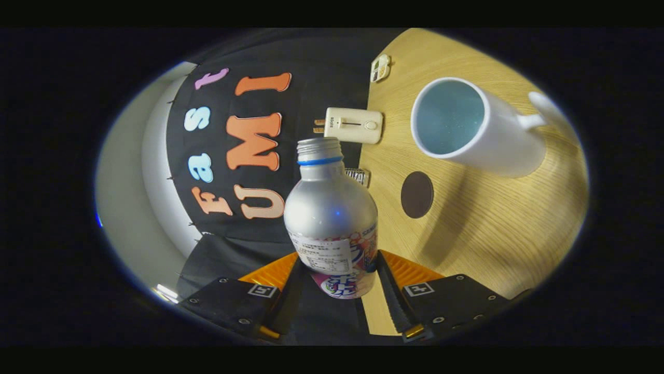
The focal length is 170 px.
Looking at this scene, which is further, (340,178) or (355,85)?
(355,85)

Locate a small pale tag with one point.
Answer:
(380, 68)

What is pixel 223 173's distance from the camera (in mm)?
851

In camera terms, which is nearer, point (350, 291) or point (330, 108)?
point (350, 291)

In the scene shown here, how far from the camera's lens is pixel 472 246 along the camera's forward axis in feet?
0.394

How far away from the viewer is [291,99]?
0.654 metres

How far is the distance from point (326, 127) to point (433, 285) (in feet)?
1.453

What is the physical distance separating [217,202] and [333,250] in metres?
1.198

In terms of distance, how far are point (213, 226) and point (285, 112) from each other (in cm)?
115.5

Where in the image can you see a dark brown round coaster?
(416,195)

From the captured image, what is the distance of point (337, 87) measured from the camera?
631mm

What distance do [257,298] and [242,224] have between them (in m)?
1.246

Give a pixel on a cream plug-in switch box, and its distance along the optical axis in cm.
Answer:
(356, 125), 41.0 cm

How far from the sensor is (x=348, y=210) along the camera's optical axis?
97mm

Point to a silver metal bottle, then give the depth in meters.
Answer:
(329, 208), 0.096 meters

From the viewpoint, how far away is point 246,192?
3.107 feet

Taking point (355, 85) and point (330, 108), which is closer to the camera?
point (330, 108)

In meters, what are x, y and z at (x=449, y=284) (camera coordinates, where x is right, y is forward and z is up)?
(0.064, 0.065, -0.058)

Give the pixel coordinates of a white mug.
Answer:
(478, 130)

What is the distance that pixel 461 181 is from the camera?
0.477 ft

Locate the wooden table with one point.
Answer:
(483,233)

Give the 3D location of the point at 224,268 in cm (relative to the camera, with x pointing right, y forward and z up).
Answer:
(-91.7, 104.0, -70.4)

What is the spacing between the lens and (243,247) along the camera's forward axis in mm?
1183
